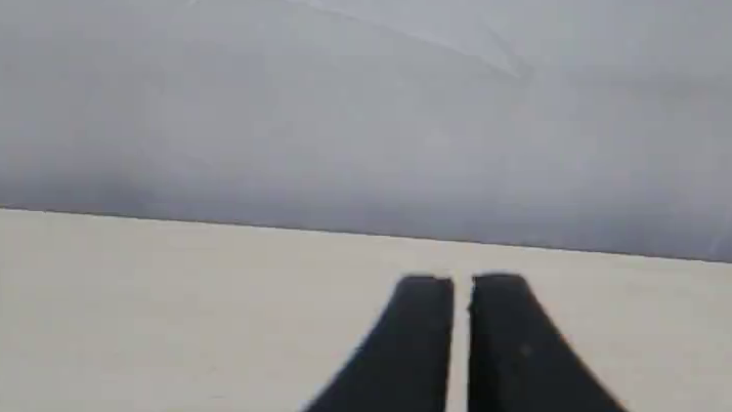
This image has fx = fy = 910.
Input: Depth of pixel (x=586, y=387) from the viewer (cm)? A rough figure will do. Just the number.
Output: 9
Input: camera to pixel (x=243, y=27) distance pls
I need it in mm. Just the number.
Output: 699
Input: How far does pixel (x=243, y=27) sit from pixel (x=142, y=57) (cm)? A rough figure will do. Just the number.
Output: 8
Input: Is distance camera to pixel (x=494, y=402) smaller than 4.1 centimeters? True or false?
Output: False
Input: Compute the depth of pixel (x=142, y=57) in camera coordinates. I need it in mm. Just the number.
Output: 715
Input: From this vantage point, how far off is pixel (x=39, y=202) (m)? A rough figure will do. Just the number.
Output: 0.77
